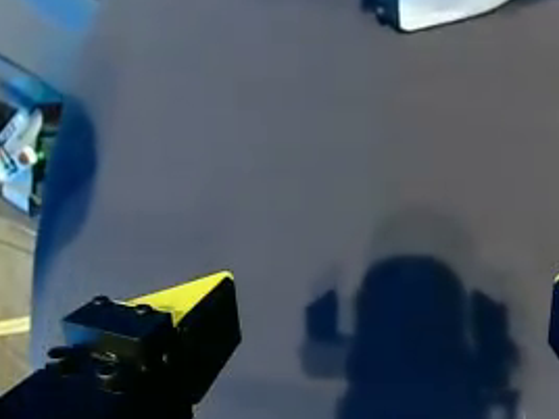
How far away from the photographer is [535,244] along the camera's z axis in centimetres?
24.3

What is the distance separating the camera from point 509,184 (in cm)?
25.1

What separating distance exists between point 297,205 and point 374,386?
132 millimetres

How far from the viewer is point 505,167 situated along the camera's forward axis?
25.2 cm

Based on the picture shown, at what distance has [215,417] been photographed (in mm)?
306

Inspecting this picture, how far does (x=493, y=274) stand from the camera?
9.89 inches

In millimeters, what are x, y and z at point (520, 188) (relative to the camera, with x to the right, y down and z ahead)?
(151, -9, 249)

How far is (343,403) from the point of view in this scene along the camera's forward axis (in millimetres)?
277

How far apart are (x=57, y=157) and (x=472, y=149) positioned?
13.87 inches

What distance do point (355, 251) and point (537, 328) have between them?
0.423 feet

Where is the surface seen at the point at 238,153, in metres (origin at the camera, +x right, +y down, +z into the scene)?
(-0.029, -0.039, 0.312)

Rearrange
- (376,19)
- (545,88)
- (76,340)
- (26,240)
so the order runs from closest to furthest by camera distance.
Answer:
1. (76,340)
2. (545,88)
3. (376,19)
4. (26,240)

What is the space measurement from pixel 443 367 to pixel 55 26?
73.2cm

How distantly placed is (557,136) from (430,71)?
98 mm

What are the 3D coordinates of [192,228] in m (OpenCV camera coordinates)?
(-0.064, 0.015, 0.320)

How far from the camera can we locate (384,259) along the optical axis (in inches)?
10.81

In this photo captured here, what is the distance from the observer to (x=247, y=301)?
11.91 inches

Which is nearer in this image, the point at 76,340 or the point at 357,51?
the point at 76,340

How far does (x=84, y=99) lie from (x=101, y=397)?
359mm

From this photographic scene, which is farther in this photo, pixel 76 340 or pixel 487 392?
pixel 487 392

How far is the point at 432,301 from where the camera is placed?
0.863 feet

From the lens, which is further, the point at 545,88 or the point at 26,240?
the point at 26,240

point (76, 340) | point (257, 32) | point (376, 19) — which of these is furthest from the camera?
point (257, 32)
